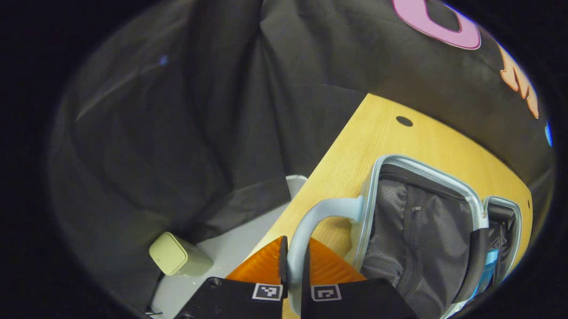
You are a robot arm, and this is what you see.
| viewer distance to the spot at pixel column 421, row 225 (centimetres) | 16.1 |
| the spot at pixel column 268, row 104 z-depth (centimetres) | 62.5 |
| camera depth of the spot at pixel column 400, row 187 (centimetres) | 20.6 |
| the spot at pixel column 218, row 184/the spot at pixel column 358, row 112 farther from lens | spot at pixel column 218, row 184 |
